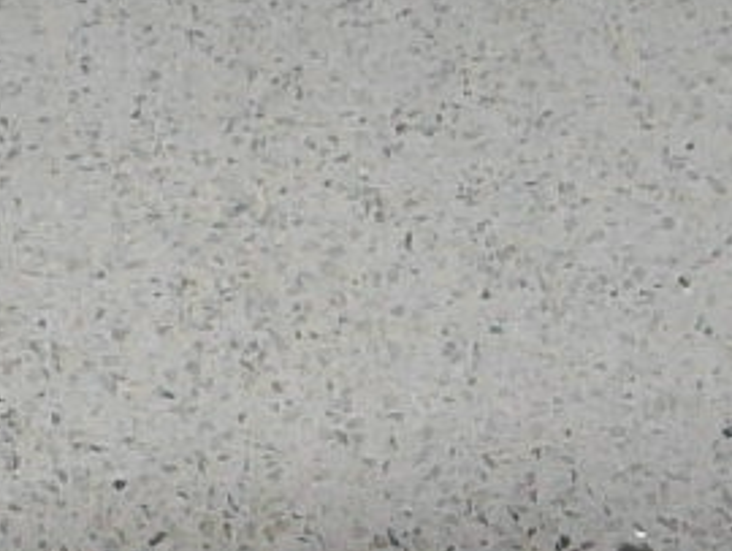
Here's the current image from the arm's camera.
depth of the point at x=210, y=55
Report lengths in cm. 29.7 cm, roughly.
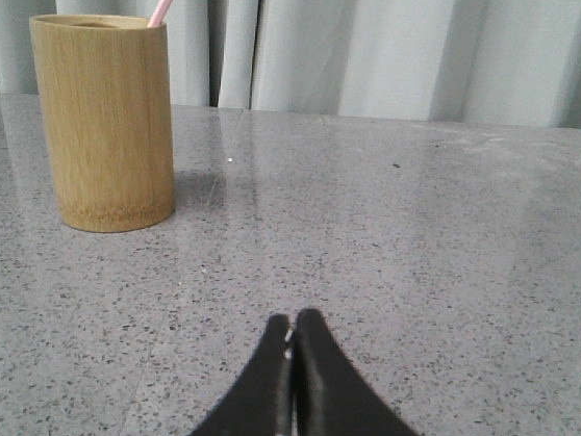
depth of the point at x=218, y=229
Report lengths in cm. 35.6 cm, roughly.
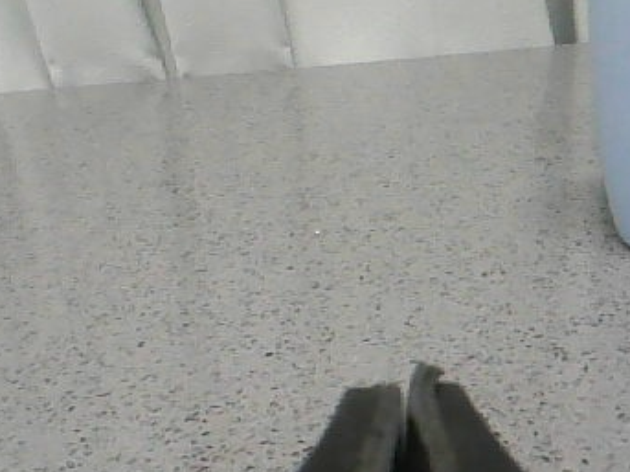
depth of the point at x=461, y=421
Report lengths in cm. 10.6 cm, roughly.
